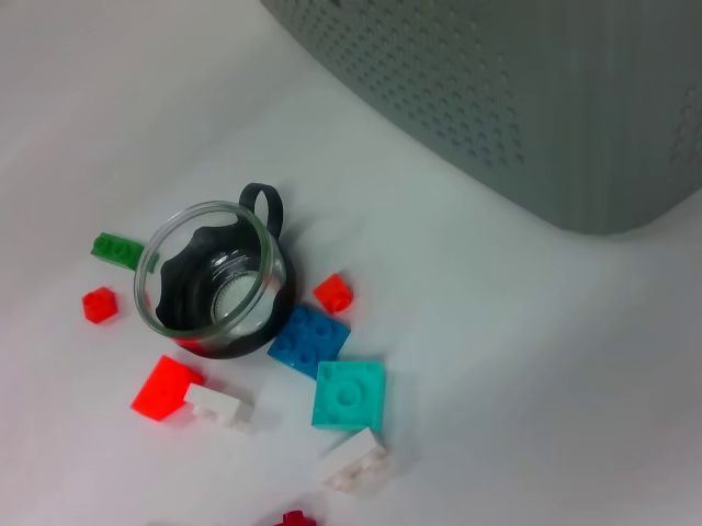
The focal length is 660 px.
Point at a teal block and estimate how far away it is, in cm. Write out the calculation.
Location: (349, 396)
Edge pixels: (346, 431), (353, 360)
Size in the image = sqrt((353 - 346)^2 + (431 - 360)^2) = 71 px
Real size ≈ 3.3 cm
Distance from the camera = focal length * real size / size in the image = 660 * 3.3 / 71 = 30.7 cm
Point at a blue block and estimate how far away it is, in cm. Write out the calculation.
Location: (308, 339)
Edge pixels: (294, 369), (324, 313)
Size in the image = sqrt((324 - 294)^2 + (369 - 313)^2) = 64 px
Real size ≈ 3.2 cm
Distance from the camera = focal length * real size / size in the image = 660 * 3.2 / 64 = 33.0 cm
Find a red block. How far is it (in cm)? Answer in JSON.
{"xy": [166, 386], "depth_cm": 34.6}
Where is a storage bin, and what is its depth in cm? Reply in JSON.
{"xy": [527, 99], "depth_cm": 23.6}
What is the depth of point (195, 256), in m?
0.368
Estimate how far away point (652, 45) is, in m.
0.194
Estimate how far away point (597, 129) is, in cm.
22.9
